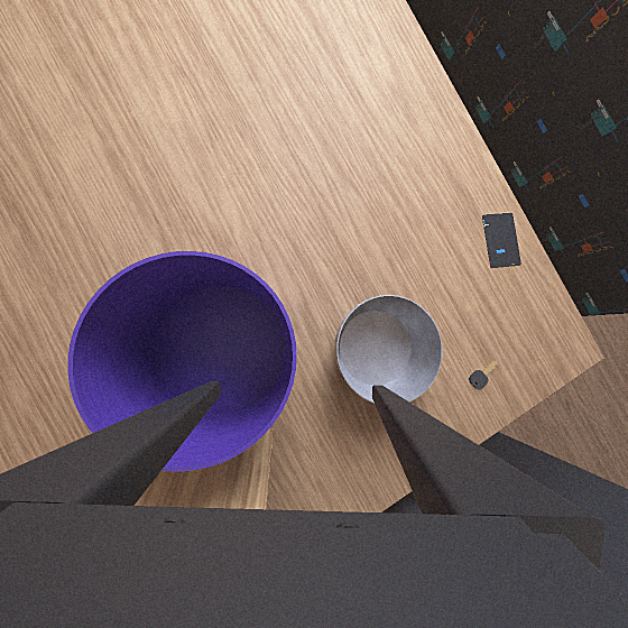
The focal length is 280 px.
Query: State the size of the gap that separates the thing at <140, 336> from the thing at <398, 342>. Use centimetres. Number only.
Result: 5.4
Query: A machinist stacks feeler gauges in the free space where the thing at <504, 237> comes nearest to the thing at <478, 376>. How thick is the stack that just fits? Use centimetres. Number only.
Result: 14.3
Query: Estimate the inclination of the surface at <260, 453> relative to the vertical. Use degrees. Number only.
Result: 38
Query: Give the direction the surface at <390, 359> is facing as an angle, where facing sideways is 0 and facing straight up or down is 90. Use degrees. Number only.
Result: 90
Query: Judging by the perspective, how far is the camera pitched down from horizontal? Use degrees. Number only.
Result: 82
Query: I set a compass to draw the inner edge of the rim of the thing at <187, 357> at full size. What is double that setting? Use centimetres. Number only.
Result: 17.5
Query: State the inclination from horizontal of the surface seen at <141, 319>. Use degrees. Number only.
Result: 89
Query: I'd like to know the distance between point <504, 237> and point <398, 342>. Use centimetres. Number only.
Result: 24.5
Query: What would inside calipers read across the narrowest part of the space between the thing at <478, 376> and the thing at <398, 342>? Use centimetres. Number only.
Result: 9.2
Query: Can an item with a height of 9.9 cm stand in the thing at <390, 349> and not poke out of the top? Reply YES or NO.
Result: NO.
